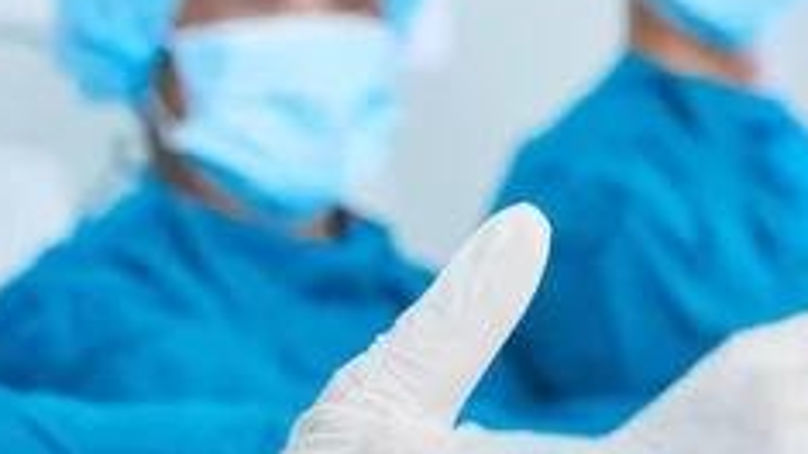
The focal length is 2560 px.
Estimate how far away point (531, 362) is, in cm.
133.4
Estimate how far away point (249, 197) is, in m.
1.257
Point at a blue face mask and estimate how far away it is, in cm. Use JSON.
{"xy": [287, 108], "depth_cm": 123.7}
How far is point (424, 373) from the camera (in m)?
0.875
